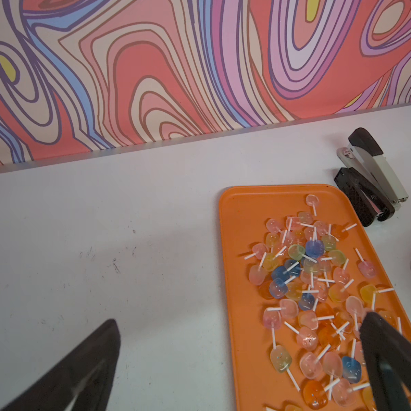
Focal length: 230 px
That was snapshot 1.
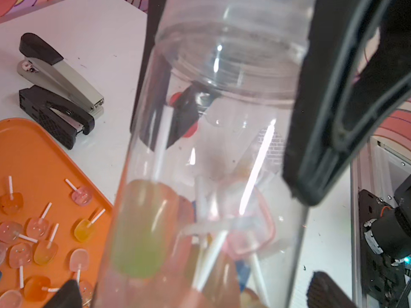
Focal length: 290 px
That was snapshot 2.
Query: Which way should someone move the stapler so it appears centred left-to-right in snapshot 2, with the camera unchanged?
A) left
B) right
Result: B)
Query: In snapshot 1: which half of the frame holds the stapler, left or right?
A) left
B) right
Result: B)
